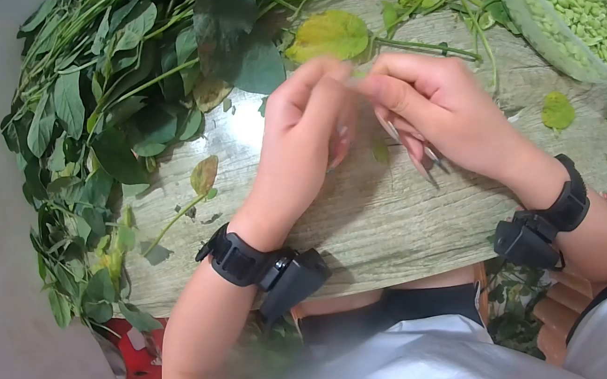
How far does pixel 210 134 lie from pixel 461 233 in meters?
0.258

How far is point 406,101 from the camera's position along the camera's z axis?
16.4 cm

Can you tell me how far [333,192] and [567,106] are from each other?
10.29 inches

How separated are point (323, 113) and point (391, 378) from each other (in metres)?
0.260

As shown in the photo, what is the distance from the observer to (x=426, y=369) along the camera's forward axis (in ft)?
0.772

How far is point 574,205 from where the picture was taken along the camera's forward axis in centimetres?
14.8

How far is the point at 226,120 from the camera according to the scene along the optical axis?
0.900 feet

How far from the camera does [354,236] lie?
249 millimetres

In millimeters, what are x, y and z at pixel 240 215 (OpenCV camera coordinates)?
(-47, 19, 208)

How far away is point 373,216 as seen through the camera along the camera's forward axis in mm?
244

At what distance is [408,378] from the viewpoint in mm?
229

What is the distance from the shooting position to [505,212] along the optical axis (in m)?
0.215

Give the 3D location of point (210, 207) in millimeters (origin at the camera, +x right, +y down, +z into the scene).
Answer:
(-95, 18, 280)

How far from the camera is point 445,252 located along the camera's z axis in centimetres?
22.9

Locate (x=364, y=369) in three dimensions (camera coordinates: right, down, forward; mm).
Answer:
(57, 197, 264)

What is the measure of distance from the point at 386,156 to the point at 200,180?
182mm
